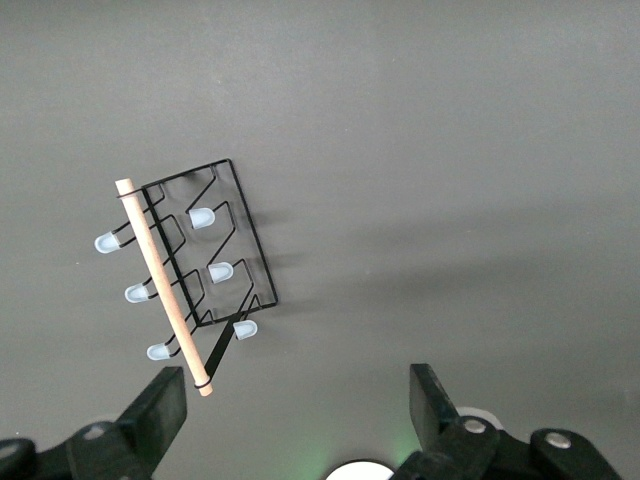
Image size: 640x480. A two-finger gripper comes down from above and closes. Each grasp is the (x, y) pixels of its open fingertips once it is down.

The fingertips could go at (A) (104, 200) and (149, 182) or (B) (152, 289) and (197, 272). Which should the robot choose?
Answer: B

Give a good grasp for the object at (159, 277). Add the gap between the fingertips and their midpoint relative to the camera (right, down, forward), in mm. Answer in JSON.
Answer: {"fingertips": [[165, 322], [201, 282]], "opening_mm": 67, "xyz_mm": [-159, 66, 439]}

